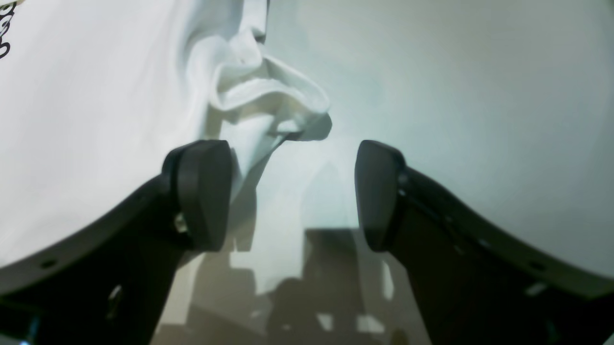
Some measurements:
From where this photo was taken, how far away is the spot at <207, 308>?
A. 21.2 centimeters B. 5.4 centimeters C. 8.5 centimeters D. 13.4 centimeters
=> D
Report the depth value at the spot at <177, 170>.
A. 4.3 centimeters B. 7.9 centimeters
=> B
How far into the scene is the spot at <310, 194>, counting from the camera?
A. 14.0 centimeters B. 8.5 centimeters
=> A
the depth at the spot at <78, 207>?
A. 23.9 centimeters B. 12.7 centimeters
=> B
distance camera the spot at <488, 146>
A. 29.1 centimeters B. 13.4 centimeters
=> B
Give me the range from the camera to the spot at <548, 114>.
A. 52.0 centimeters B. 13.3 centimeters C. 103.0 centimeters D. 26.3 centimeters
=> B
